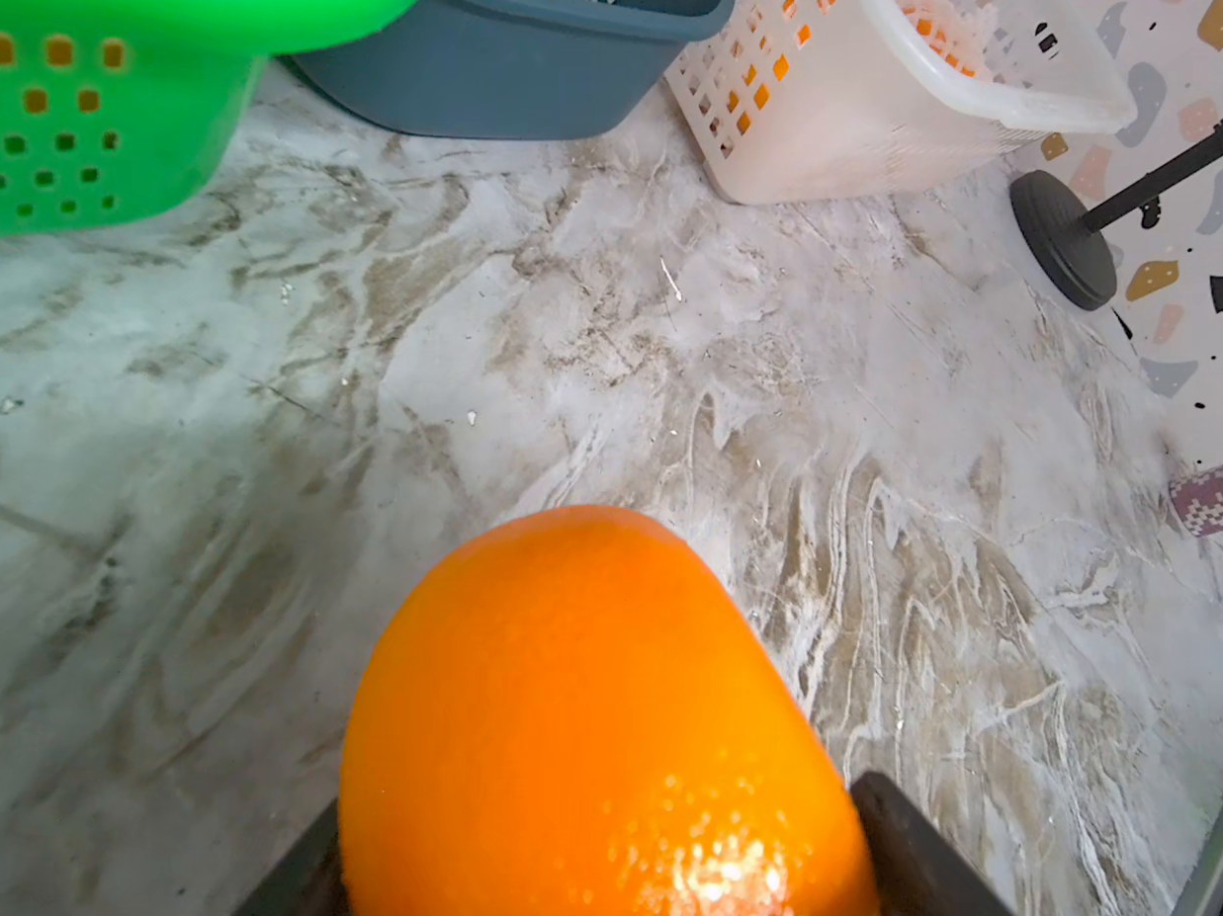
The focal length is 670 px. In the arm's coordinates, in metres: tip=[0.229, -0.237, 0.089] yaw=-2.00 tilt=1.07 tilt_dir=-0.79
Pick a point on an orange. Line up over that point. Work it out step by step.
Orange: pixel (598, 764)
Going straight down, the gripper lands at: (612, 811)
Error right in the image ≈ -0.018 m
Error up in the image ≈ 0.004 m
Image right, in the arm's axes = (cos(yaw), sin(yaw)) = (cos(-2.00), sin(-2.00)) = (-0.416, -0.909)
Image up, in the arm's axes = (-sin(yaw), cos(yaw)) = (0.909, -0.416)
Move = error right × image right + error up × image up = -0.018 × (-0.416, -0.909) + 0.004 × (0.909, -0.416) = (0.011, 0.015) m
Goal = tip + move = (0.229, -0.237) + (0.011, 0.015) = (0.240, -0.222) m
Length of the move = √(0.011² + 0.015²) = 0.019 m
Already lined up (within 0.02 m)? 0.019 < 0.02, so yes
